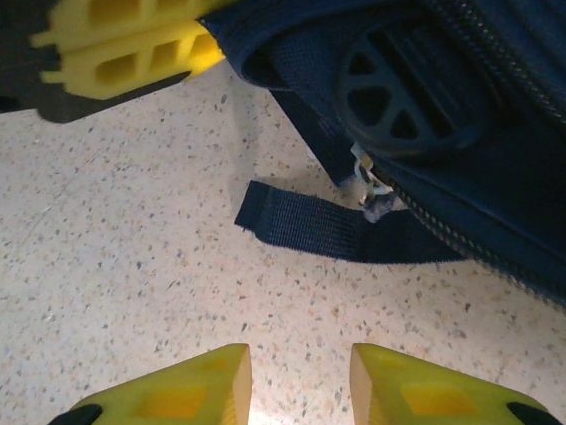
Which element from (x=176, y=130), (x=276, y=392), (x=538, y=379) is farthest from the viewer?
(x=176, y=130)

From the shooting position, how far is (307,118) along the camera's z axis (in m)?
0.20

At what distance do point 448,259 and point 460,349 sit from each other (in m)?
0.04

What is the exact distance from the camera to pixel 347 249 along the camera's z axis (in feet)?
0.59

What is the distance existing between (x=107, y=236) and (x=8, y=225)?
84mm

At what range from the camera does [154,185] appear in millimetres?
228

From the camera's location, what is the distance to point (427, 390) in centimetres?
6.9

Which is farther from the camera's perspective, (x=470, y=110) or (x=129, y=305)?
(x=129, y=305)

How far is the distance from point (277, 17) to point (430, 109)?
0.04m

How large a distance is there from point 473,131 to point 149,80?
0.07 m

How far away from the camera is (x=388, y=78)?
0.08 metres

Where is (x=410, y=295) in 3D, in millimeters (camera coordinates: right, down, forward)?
(56, 37, 171)

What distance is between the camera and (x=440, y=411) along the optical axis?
0.232ft

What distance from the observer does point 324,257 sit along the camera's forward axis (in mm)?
187

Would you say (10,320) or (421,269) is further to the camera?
(10,320)

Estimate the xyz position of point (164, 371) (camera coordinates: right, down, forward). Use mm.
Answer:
(-23, 31, 76)

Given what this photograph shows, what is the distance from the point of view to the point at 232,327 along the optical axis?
19.7cm

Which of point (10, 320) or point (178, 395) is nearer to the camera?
point (178, 395)

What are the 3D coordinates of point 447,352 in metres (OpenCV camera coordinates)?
(0.070, 0.059, 0.162)

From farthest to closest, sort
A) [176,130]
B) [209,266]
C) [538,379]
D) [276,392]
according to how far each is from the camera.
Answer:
[176,130]
[209,266]
[276,392]
[538,379]

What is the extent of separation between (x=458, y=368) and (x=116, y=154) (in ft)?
0.72

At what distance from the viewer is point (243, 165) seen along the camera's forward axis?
0.21m
